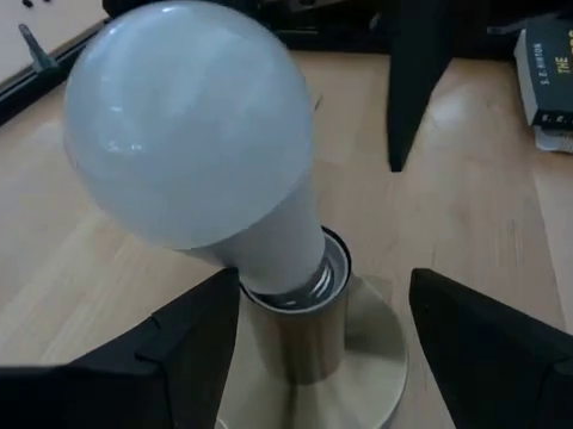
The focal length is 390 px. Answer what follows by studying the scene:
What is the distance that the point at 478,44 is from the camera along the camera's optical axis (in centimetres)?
38.7

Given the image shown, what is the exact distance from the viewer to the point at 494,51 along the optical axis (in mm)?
386

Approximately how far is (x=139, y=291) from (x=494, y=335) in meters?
0.204

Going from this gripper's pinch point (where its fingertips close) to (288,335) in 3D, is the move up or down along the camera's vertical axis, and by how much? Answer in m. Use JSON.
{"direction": "down", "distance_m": 0.026}

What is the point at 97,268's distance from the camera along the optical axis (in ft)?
0.795

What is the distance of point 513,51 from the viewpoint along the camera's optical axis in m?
0.377

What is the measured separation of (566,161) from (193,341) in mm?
309

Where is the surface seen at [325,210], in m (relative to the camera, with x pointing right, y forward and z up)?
(0.026, 0.265, 0.003)

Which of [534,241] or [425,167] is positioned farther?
[425,167]

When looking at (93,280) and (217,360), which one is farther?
(93,280)

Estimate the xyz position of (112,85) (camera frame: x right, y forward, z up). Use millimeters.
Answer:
(-32, 72, 24)

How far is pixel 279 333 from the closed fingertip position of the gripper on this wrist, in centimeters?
4.7

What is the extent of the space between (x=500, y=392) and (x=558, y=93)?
0.305 metres

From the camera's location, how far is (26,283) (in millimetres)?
239

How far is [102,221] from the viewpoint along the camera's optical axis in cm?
27.3

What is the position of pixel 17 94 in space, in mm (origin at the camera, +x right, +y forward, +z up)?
(-276, 395, 123)

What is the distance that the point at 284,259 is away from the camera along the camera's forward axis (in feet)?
0.363

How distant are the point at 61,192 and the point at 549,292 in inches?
13.19

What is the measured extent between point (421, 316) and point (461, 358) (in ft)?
0.059

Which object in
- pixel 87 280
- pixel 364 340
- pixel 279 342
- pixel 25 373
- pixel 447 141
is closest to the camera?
pixel 25 373

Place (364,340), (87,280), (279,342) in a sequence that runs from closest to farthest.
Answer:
(279,342) → (364,340) → (87,280)

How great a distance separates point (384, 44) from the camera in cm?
41.4

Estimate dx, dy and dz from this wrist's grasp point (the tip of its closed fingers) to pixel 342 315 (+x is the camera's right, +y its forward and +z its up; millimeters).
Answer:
(11, 45, -20)

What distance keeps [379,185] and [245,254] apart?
0.642 feet

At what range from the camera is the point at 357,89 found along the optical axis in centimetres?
37.4

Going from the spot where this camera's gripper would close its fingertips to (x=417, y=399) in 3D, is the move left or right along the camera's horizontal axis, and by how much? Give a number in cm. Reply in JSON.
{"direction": "right", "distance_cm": 4.9}

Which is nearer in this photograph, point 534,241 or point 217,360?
point 217,360
